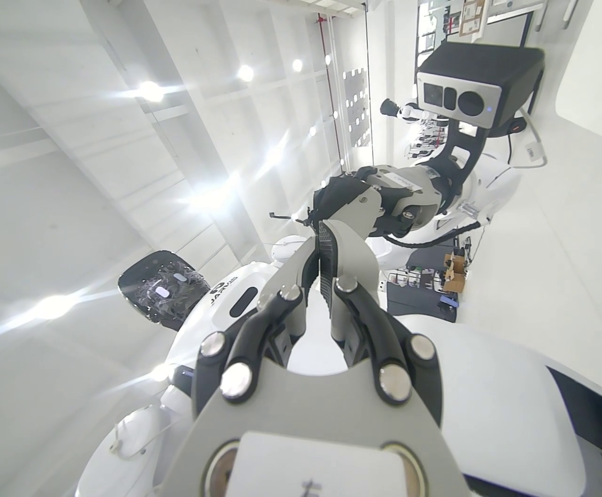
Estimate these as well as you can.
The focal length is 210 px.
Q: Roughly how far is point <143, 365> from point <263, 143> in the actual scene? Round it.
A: 17 feet.
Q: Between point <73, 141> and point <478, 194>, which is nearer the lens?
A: Point <478, 194>.
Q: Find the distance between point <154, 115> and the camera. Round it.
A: 12 feet.
